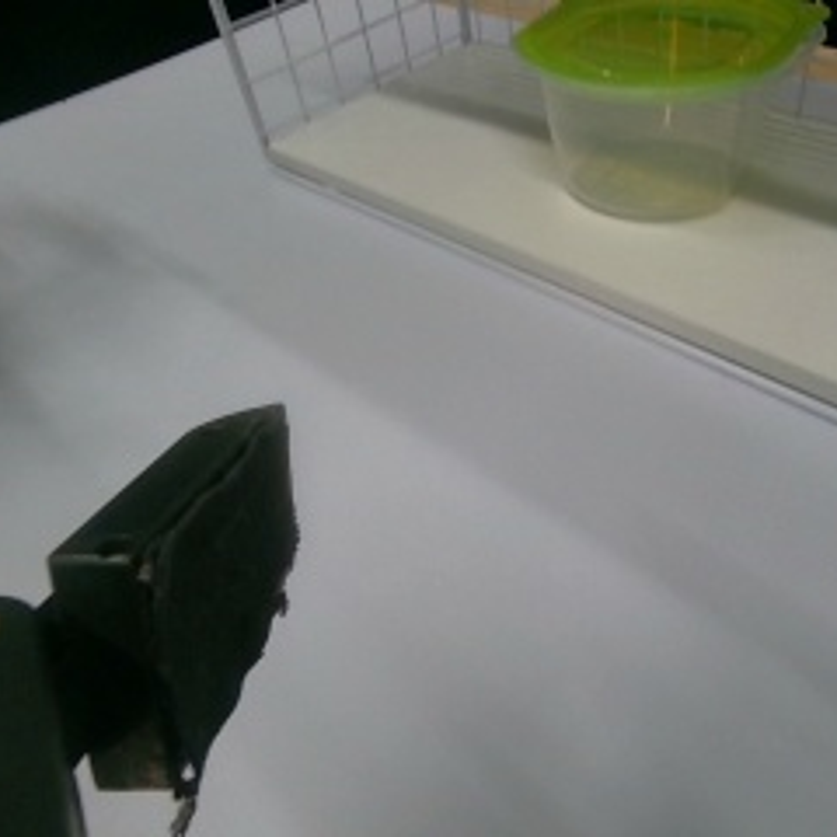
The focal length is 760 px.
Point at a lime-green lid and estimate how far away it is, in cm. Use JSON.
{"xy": [650, 43], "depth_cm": 28.4}
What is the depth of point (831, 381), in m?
0.231
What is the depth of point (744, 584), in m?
0.201
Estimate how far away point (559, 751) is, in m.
0.175
